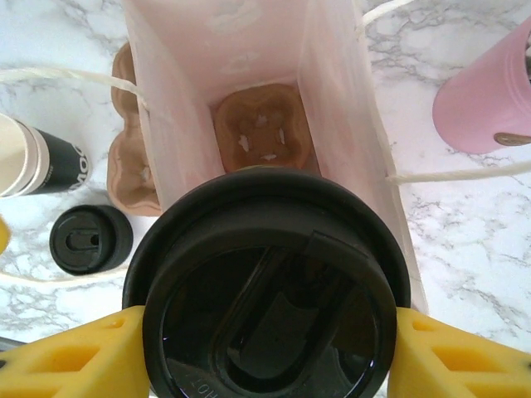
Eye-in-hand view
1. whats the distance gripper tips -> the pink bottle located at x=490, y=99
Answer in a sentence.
Right now, the pink bottle located at x=490, y=99 is 318 mm from the gripper tips.
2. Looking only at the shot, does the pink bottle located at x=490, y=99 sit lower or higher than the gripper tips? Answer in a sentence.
The pink bottle located at x=490, y=99 is higher in the shot.
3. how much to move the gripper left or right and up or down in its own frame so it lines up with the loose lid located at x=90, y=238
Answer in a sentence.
It's 214 mm left and 132 mm down in the gripper's frame.
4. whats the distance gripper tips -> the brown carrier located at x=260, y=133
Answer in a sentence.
Right now, the brown carrier located at x=260, y=133 is 344 mm from the gripper tips.
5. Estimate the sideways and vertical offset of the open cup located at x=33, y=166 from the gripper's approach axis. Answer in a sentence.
It's 236 mm left and 31 mm down in the gripper's frame.
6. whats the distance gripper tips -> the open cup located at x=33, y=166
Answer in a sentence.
Right now, the open cup located at x=33, y=166 is 337 mm from the gripper tips.
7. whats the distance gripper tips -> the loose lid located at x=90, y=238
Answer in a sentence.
Right now, the loose lid located at x=90, y=238 is 366 mm from the gripper tips.
